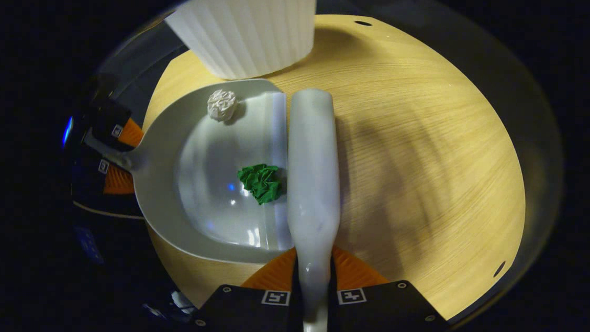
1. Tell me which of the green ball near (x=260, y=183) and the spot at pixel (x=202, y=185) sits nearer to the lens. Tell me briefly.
The green ball near (x=260, y=183), it seems.
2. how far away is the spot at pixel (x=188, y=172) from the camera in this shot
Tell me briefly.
The spot at pixel (x=188, y=172) sits about 7.6 inches away.
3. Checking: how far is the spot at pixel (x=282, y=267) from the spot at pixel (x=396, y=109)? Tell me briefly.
That's roughly 8.9 inches.
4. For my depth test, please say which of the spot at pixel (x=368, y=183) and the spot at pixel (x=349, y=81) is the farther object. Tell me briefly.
My answer is the spot at pixel (x=349, y=81).
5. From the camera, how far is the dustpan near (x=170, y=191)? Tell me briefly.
7.1 inches or so.
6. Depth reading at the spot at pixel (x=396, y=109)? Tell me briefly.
Maybe 6.8 inches.
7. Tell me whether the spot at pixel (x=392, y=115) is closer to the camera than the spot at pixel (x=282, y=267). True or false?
false
